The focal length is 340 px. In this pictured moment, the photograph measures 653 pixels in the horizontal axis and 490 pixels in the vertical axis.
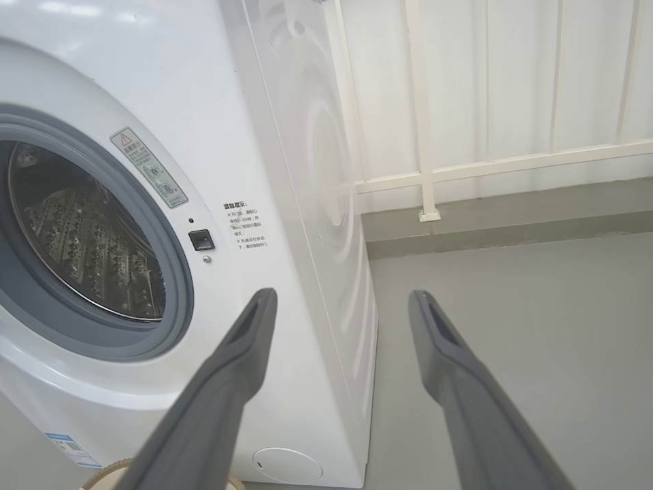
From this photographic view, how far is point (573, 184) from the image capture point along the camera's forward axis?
3.868 feet

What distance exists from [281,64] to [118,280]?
0.464 meters

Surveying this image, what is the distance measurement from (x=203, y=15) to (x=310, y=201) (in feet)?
0.630

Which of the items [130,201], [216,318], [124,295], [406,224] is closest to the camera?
[130,201]

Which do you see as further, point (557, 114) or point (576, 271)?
point (557, 114)

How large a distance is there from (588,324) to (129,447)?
943mm

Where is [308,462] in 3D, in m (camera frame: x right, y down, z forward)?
(-0.027, 0.322, 0.470)

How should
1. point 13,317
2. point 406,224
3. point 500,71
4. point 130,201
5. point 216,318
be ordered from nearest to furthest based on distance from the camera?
point 130,201 < point 216,318 < point 13,317 < point 500,71 < point 406,224

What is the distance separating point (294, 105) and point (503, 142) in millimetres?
1001

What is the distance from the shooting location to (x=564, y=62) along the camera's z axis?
0.990m

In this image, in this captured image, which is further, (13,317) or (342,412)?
(13,317)

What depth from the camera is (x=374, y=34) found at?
1062 millimetres

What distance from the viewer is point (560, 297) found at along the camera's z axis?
803 mm

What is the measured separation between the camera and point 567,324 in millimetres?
719

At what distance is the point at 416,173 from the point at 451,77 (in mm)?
308

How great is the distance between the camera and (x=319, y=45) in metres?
0.492

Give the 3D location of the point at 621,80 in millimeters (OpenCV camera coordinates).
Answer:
(873, -488, 975)

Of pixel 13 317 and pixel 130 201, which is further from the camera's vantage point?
pixel 13 317

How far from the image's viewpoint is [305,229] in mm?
359

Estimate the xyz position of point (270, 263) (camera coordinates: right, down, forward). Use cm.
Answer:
(-5.4, 1.7, 32.3)

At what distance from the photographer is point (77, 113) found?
1.021 feet

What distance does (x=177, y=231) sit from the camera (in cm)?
35.0

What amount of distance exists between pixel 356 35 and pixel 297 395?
1076 mm
